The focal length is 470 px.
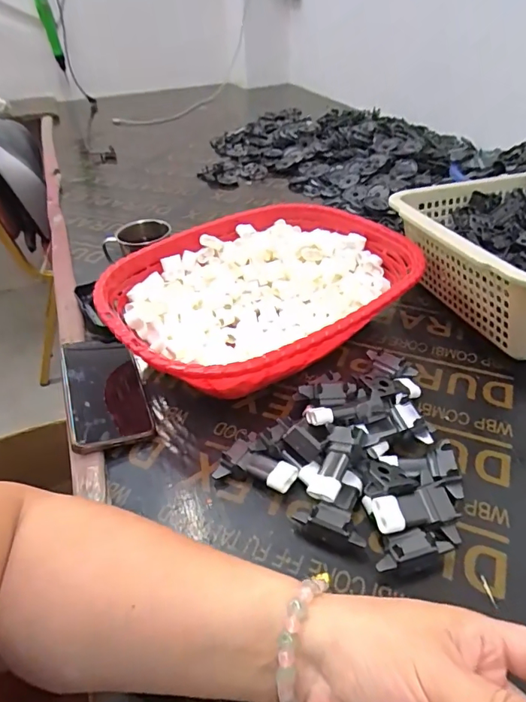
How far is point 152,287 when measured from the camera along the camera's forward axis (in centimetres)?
55.2

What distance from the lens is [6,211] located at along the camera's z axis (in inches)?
52.37

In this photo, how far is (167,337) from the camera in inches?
19.42

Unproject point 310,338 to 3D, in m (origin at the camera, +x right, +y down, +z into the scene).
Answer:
(0.042, -0.011, 0.417)

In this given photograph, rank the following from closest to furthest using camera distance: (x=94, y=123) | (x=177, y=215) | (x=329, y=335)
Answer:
1. (x=329, y=335)
2. (x=177, y=215)
3. (x=94, y=123)

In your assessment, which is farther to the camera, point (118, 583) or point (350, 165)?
point (350, 165)

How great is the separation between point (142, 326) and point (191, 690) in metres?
0.336

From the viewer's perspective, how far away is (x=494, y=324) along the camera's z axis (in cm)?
49.6

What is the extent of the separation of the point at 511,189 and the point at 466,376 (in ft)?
1.041

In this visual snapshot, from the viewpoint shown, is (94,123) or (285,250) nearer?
(285,250)

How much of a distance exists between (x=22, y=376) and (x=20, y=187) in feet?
2.088

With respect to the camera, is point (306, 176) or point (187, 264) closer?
point (187, 264)

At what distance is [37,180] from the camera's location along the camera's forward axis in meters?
1.242

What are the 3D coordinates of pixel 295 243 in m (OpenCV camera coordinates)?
(0.043, -0.141, 0.612)

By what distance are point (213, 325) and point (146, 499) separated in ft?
0.719

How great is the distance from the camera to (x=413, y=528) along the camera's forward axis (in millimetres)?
353

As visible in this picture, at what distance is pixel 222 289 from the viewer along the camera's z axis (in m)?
0.580

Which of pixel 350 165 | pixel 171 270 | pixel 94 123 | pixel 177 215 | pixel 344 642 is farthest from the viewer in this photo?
pixel 94 123

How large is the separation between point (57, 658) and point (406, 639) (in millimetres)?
202

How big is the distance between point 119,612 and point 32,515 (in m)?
0.103

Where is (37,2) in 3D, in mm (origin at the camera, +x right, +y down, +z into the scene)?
(-865, -1334, 1797)

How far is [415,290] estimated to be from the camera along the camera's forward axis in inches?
25.21

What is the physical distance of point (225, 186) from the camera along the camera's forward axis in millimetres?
964
